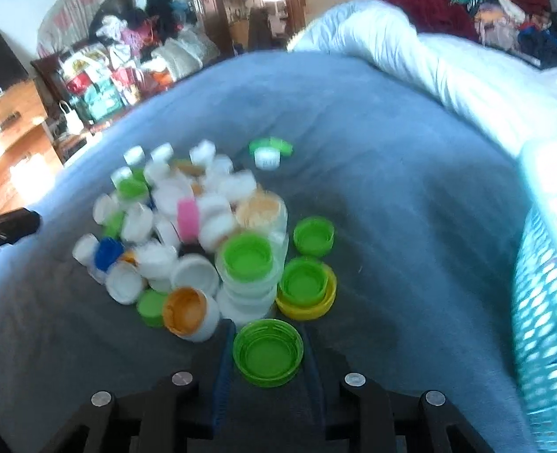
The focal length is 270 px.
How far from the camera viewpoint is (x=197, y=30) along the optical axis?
59.73 inches

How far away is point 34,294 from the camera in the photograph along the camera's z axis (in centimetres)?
19.2

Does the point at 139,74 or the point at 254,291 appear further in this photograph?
the point at 139,74

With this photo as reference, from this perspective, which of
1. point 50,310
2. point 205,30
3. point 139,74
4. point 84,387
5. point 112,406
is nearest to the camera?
point 112,406

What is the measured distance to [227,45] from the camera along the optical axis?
2.179m

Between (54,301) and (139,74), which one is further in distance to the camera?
(139,74)

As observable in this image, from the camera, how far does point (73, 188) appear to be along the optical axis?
347 mm

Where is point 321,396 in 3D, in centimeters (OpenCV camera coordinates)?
(1.4, 5.0, 6.8)

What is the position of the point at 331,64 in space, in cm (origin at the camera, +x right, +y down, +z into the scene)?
(17.9, -53.8, 77.1)

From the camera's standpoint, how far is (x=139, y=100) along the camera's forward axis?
117.6 cm

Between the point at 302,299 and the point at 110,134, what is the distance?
57.7 cm

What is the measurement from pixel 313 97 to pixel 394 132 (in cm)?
20.0

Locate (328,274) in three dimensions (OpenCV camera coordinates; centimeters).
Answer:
(3.2, 3.1, 17.1)

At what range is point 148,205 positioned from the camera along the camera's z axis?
0.739ft

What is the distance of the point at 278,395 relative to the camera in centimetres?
12.8

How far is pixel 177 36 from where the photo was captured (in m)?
1.400

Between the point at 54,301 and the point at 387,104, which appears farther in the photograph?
the point at 387,104

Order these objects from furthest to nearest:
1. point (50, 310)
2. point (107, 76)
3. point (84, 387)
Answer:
point (107, 76) → point (50, 310) → point (84, 387)

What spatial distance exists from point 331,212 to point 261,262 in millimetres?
104

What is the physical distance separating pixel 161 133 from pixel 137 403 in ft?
1.557

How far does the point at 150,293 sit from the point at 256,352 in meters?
0.103

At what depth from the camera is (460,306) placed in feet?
0.515

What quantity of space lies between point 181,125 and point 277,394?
0.466m
